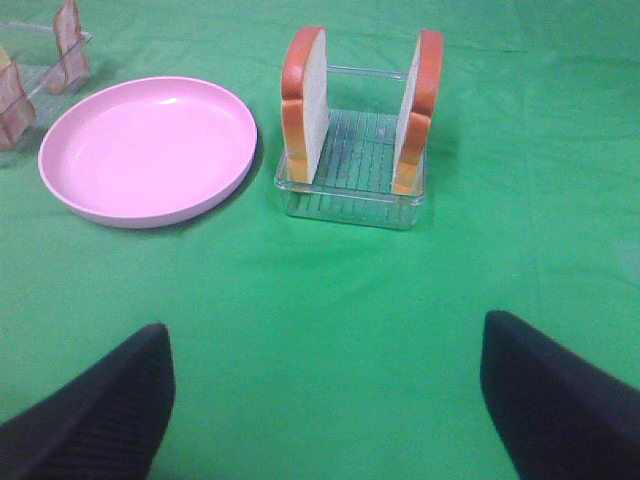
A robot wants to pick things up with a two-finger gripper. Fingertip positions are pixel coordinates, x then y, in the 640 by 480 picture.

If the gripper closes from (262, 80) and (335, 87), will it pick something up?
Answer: Yes

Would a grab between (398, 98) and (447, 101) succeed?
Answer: Yes

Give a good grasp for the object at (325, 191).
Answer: [[393, 109], [449, 112]]

